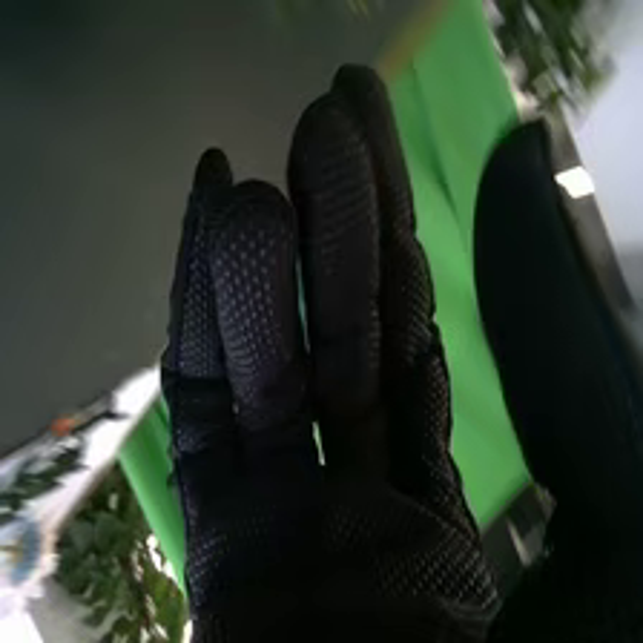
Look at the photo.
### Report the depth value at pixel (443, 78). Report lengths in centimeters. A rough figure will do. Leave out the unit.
133

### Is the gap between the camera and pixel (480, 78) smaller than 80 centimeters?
No

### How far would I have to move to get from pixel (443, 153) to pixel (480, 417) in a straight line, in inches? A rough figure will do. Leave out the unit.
27

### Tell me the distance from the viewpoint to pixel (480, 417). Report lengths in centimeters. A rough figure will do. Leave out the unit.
145

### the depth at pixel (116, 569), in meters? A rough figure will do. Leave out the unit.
2.36

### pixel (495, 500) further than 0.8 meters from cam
Yes

